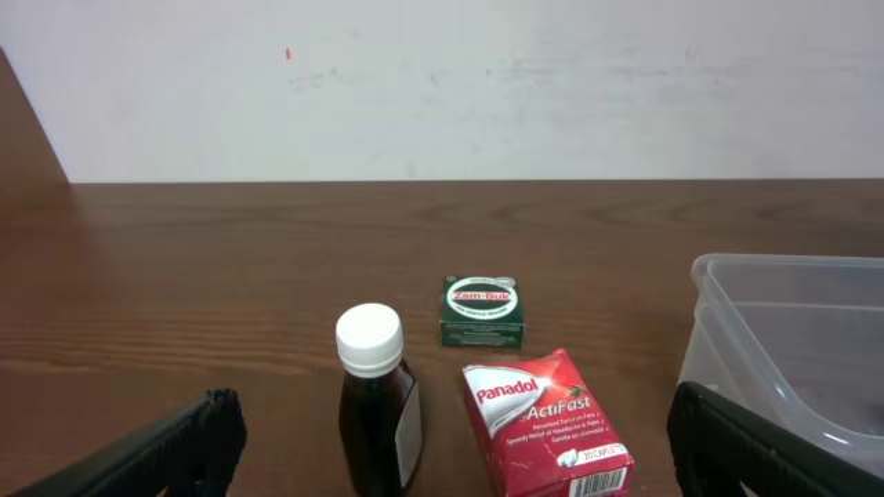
1. Please report the offset of the red Panadol packet from the fingertips as a signed x, y, z triple in m along the camera axes x forward, y right, z up.
0.133, 0.058, -0.071
